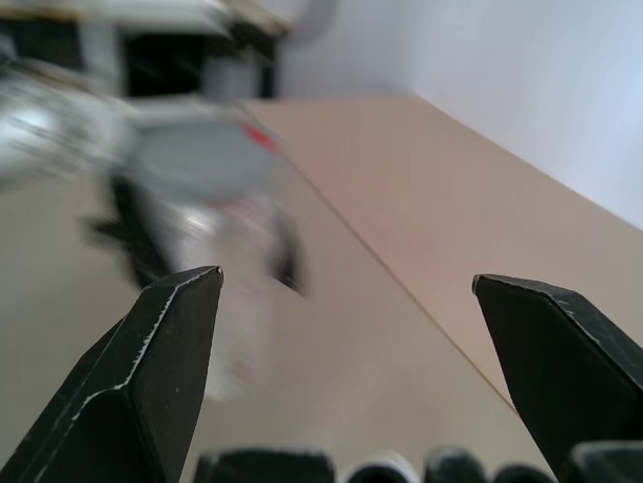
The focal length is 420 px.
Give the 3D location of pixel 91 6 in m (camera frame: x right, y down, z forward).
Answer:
(-0.082, -0.083, 0.145)

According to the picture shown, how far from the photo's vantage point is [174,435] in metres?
0.070

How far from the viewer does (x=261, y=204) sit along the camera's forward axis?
142 millimetres

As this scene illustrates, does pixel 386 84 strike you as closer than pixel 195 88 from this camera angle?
No

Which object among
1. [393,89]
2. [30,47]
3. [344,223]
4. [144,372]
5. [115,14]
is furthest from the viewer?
[393,89]

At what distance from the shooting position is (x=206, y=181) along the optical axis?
13.2 centimetres

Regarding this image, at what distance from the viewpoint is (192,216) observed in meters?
0.132

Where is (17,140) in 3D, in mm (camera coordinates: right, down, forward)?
(-162, -54, 217)

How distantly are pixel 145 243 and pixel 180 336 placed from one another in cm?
8.9

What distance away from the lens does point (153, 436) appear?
6.3 cm

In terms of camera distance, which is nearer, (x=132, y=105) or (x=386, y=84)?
(x=132, y=105)

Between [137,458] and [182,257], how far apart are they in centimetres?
8.7

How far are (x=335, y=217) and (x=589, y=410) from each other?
1.427 ft

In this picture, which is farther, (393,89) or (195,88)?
(393,89)

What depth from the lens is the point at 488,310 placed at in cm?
9.7

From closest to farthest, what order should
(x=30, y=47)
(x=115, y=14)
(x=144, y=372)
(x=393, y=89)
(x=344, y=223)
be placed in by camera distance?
(x=144, y=372) → (x=115, y=14) → (x=30, y=47) → (x=344, y=223) → (x=393, y=89)

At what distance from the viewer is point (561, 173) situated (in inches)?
24.59

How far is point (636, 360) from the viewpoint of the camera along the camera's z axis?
6.2 centimetres

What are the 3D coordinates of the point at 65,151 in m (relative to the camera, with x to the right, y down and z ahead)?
(-0.141, -0.050, 0.225)

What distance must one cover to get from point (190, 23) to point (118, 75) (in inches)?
1.36

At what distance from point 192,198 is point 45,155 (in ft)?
0.494

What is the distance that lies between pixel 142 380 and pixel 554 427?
0.071m

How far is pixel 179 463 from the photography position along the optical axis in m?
0.072
